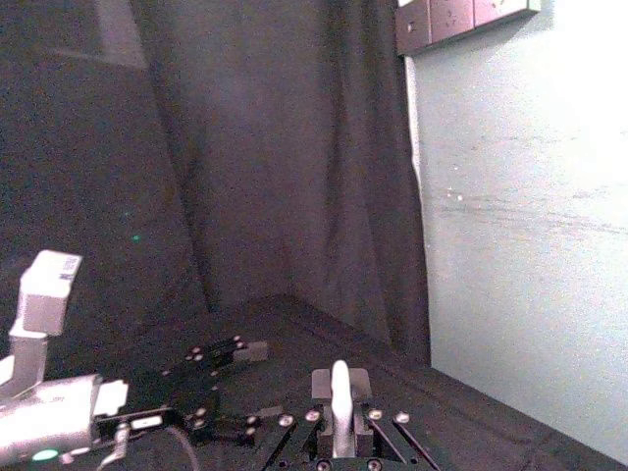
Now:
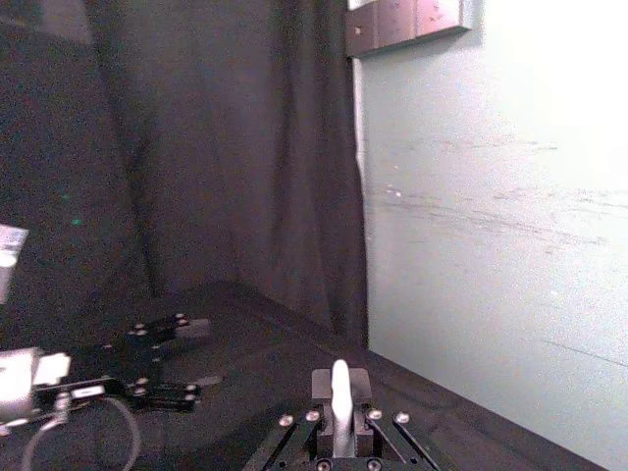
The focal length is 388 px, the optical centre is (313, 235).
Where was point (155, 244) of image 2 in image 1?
[210, 258]
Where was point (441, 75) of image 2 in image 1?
[504, 65]
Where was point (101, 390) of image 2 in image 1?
[160, 420]
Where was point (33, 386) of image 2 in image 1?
[93, 416]
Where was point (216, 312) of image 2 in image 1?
[271, 327]
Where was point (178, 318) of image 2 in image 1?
[235, 341]
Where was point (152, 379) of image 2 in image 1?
[211, 409]
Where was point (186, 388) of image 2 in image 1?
[247, 420]
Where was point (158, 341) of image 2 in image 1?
[216, 367]
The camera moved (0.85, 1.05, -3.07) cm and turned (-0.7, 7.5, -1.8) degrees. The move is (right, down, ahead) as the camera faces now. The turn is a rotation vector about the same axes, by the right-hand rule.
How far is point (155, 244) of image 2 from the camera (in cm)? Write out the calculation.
Same point in image 1: (210, 258)
Lens distortion: small
With the camera's turn undone = (210, 258) rotated by (0.7, -7.5, 1.8) degrees = (153, 250)
Parallax in y = 250 - 244 = 6 px, too small to triangulate
Depth ≈ 79.1 cm
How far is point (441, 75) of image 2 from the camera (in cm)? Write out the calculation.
Same point in image 1: (504, 65)
Lens distortion: small
With the camera's turn undone = (504, 65) rotated by (0.7, -7.5, 1.8) degrees = (450, 74)
Parallax in x = 450 - 441 = 9 px, too small to triangulate
Depth ≈ 70.9 cm
